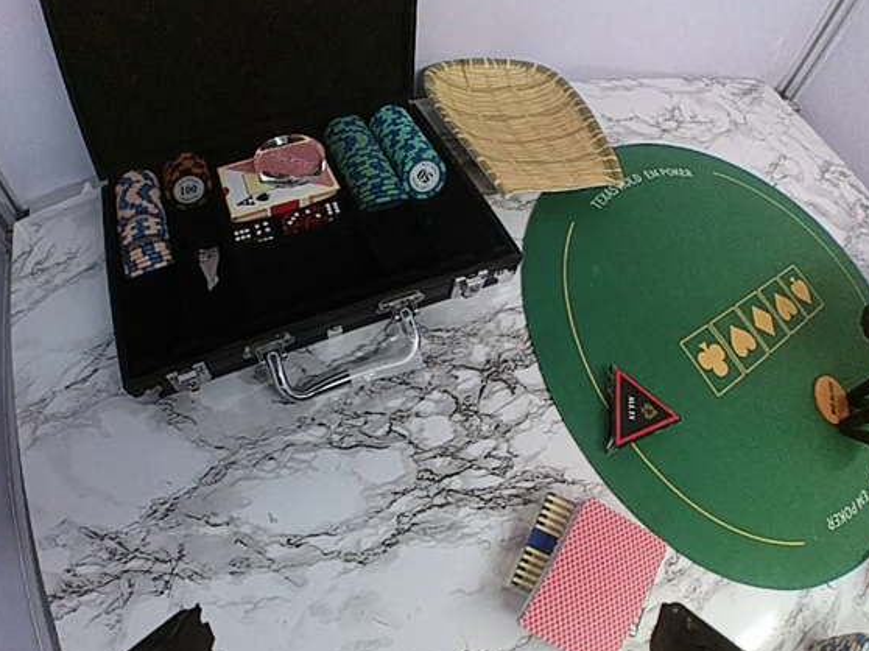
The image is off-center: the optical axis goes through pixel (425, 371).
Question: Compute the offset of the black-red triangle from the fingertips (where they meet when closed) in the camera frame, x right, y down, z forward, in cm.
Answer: (15.6, -2.2, 26.6)

